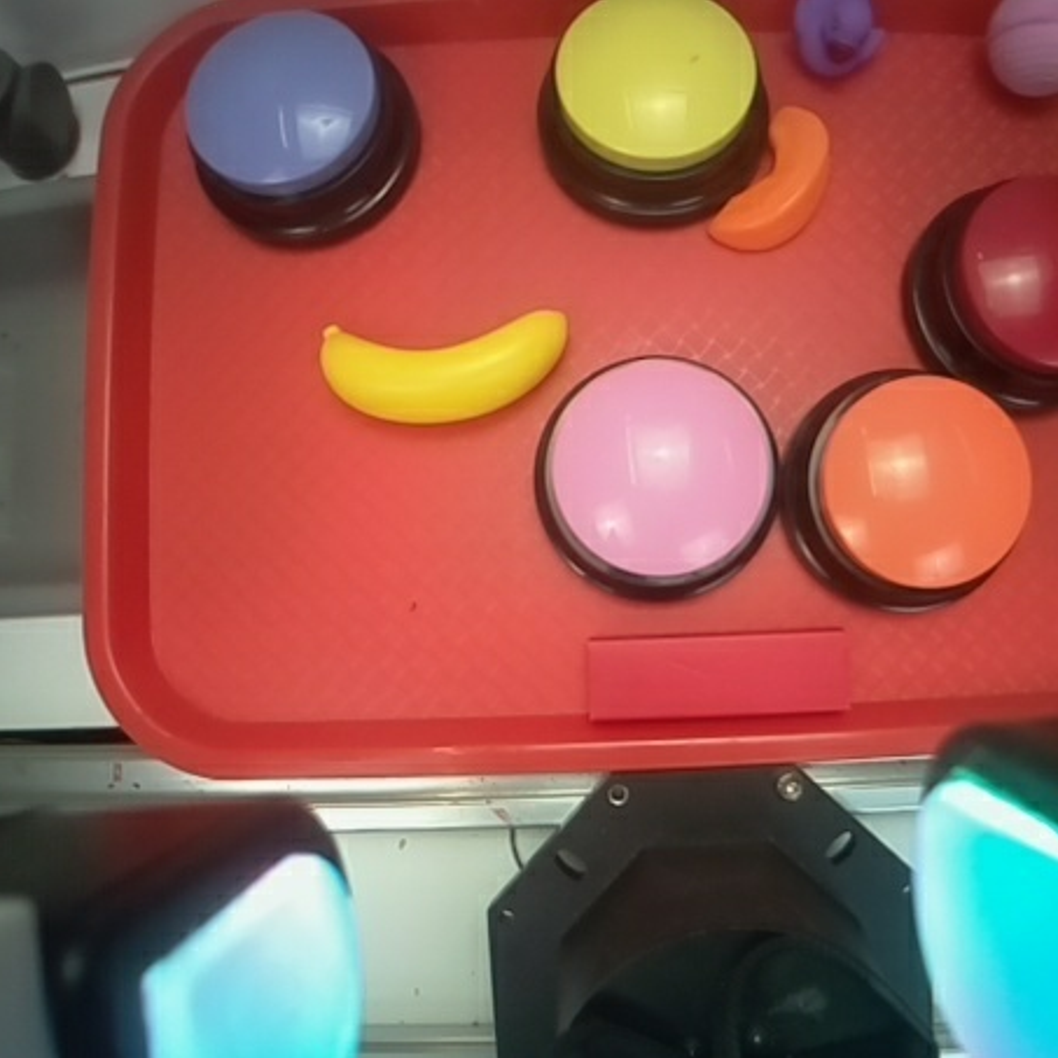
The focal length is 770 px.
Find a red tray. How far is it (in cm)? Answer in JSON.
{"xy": [290, 631], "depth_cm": 27.7}
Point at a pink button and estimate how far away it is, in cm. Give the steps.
Location: (657, 472)
Edge pixels: (656, 358), (656, 596)
Size in pixels = 596 − 358 = 238 px
Physical size ≈ 7.8 cm
Distance from the camera = focal length × physical size / size in pixels = 770 × 7.8 / 238 = 25.2 cm
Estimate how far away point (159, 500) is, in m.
0.278
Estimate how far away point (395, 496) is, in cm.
28.0
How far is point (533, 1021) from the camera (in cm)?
24.4
